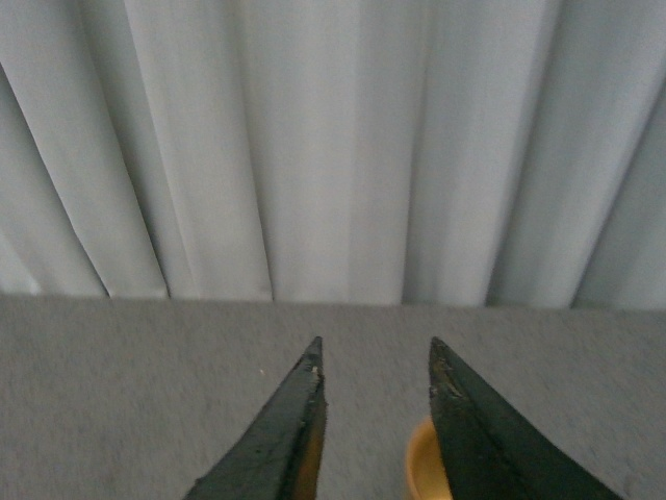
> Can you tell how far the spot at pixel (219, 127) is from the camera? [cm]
41.1 centimeters
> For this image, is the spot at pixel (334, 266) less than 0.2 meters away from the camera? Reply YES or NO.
NO
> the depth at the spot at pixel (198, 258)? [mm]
510 millimeters
